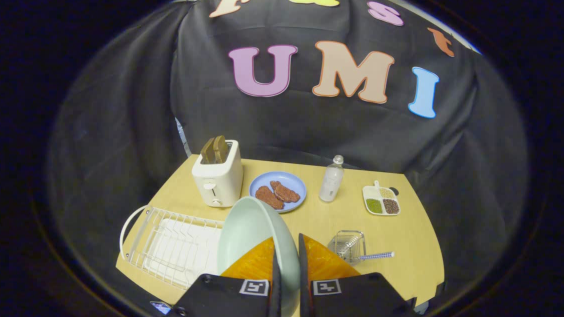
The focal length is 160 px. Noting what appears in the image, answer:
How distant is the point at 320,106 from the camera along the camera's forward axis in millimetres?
723

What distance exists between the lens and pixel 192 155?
842 mm

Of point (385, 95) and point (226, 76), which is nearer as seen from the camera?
point (385, 95)

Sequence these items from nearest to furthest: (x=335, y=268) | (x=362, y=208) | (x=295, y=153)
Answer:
(x=335, y=268) → (x=362, y=208) → (x=295, y=153)

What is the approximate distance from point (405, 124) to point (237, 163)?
809 millimetres

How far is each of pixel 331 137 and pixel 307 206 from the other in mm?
441

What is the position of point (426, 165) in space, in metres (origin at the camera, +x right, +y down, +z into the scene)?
(0.841, 0.018, 0.680)

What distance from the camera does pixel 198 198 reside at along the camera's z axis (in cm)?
56.9

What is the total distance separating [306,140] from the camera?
846 millimetres

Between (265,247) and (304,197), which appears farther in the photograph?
(304,197)

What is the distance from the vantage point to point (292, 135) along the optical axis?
0.846 meters

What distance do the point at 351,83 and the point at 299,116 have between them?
0.315m

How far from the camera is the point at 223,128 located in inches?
34.39

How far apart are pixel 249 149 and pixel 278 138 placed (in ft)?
0.629

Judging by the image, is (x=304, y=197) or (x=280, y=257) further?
(x=304, y=197)

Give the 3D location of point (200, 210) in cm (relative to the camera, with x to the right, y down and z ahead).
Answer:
(-30.1, 20.8, 51.9)

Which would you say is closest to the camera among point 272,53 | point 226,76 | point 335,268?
point 335,268

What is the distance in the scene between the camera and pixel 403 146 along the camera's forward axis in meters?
0.691

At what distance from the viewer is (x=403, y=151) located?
703 mm

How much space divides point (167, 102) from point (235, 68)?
460 millimetres

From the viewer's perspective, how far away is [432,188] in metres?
0.728

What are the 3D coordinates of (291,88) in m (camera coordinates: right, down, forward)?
(0.039, -0.373, 0.698)

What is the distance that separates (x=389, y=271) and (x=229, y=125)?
3.366 ft
